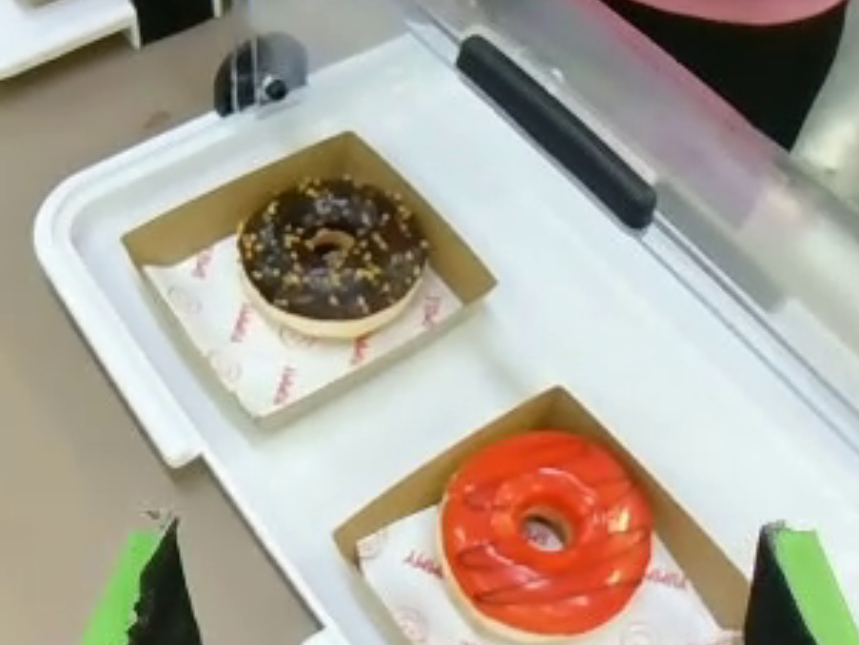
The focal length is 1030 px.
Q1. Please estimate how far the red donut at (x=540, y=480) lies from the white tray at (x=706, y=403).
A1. That's roughly 12.1 centimeters.

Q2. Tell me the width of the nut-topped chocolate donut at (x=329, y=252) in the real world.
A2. The nut-topped chocolate donut at (x=329, y=252): about 9.2 centimeters.

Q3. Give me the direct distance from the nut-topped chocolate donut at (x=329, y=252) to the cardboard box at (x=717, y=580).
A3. About 24.2 centimeters apart.

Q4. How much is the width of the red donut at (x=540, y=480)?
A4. Best guess: 8.9 centimeters.

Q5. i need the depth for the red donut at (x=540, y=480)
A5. The red donut at (x=540, y=480) sits about 43.2 centimeters away.

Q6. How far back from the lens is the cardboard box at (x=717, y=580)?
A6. The camera is 43.1 centimeters from the cardboard box at (x=717, y=580).

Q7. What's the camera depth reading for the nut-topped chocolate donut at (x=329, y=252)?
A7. Estimated at 50.8 centimeters.

